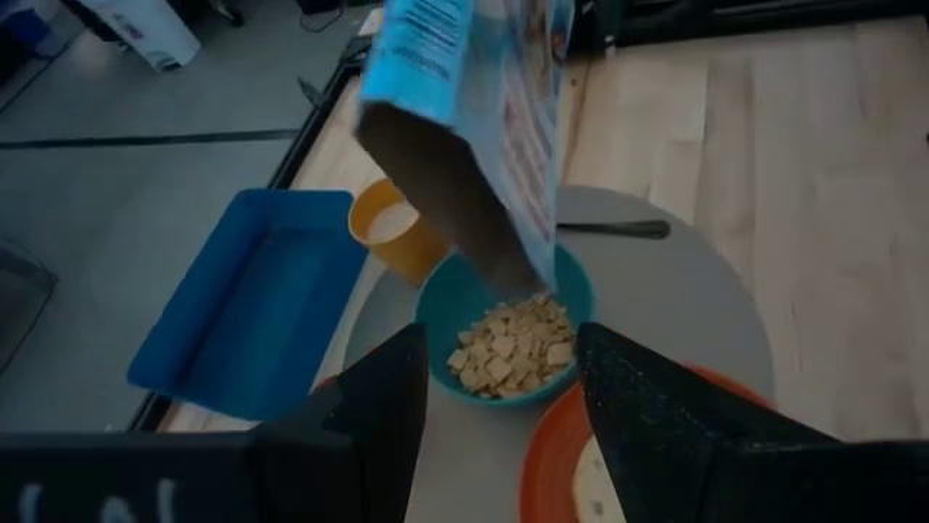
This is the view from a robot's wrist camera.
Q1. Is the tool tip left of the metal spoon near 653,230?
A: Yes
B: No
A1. A

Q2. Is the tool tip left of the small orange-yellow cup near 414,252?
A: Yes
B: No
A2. B

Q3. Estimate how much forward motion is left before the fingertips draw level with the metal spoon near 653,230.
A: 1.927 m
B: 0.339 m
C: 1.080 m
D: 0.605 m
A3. B

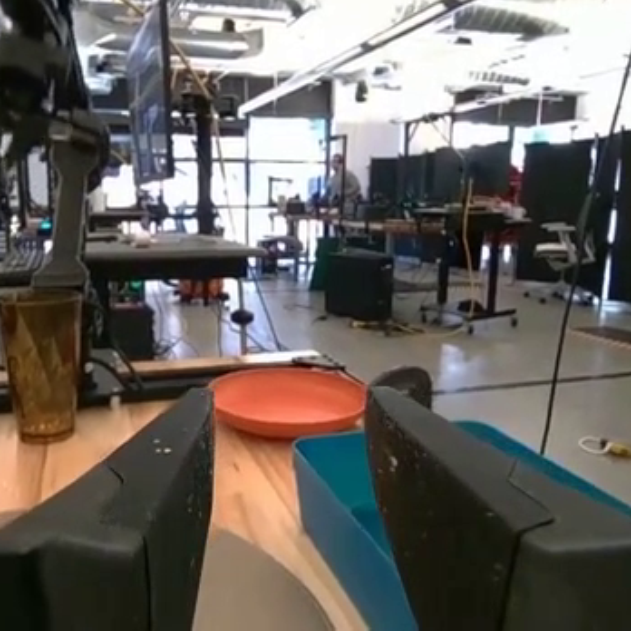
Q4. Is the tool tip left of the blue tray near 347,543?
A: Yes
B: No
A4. A

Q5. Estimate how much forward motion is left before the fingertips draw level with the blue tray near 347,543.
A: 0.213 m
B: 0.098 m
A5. A

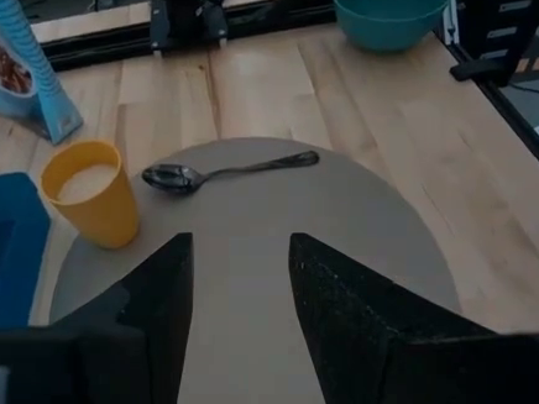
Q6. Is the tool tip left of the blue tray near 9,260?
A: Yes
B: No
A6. B

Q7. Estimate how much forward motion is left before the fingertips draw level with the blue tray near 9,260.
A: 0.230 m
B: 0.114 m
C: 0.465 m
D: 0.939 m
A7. A

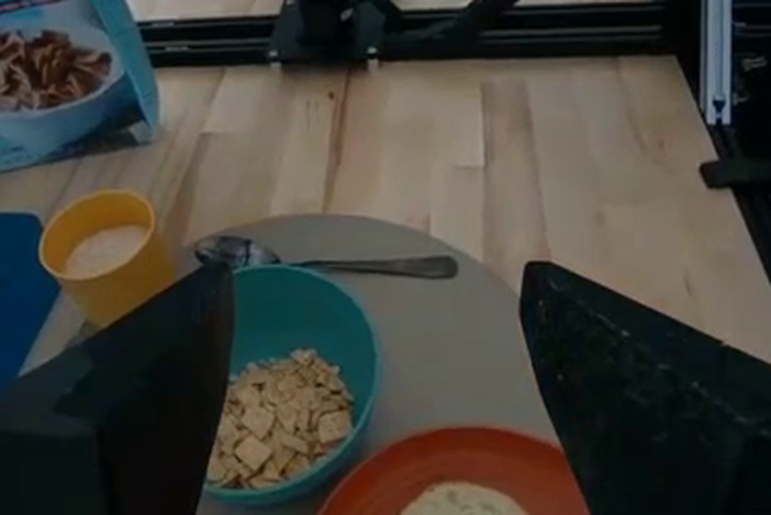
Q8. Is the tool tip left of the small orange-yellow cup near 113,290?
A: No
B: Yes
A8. A

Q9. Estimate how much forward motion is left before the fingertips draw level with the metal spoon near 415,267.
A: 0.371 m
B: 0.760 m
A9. A

